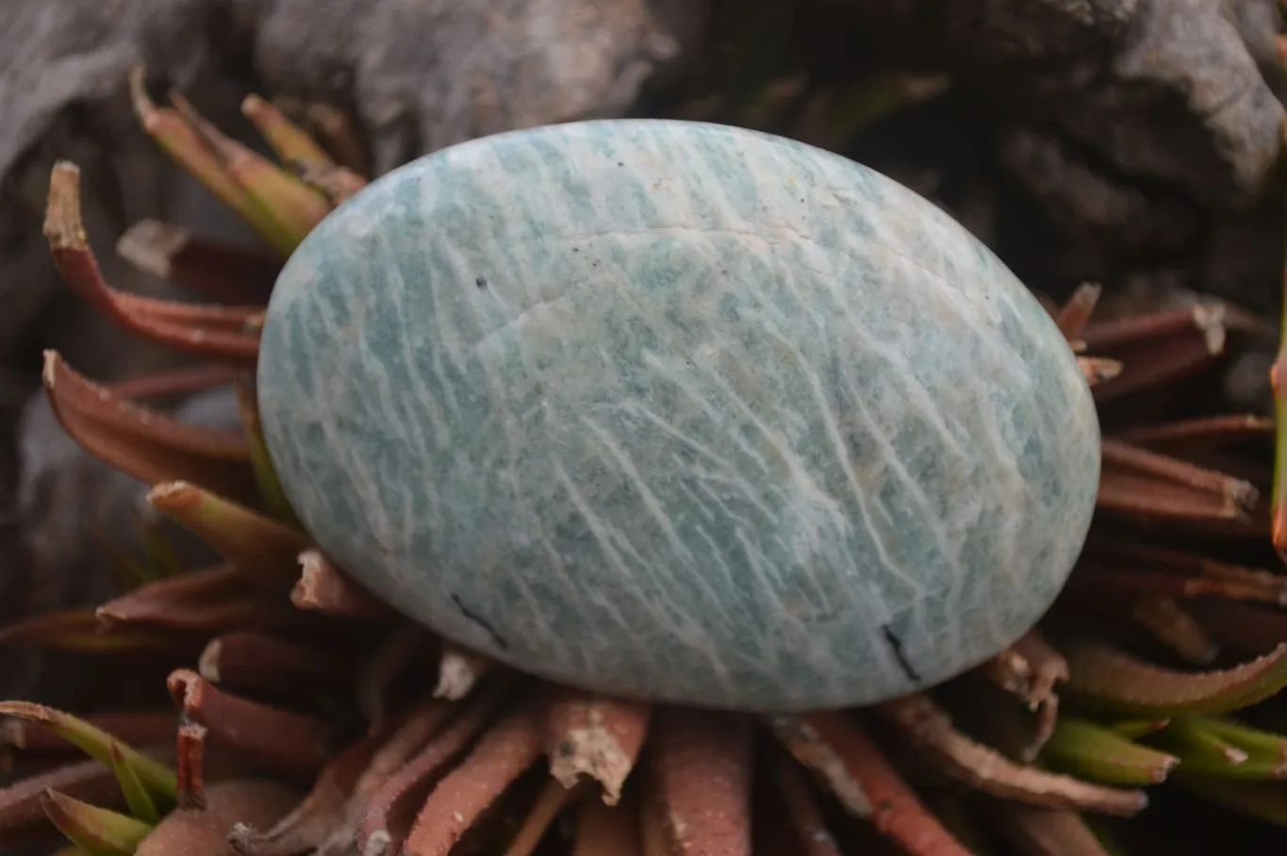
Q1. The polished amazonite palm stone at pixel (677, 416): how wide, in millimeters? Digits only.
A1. 46

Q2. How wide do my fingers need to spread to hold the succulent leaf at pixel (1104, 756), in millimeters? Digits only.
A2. 4

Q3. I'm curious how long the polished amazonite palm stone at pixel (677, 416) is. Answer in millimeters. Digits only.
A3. 68

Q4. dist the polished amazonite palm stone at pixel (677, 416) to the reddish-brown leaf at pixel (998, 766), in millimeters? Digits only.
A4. 42

